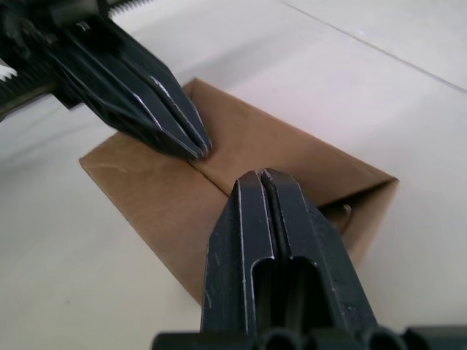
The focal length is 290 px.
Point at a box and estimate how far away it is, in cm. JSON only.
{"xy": [172, 200], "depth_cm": 10.8}
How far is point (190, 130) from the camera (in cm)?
10.9
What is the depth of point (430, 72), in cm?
19.6
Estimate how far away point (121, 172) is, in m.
0.115
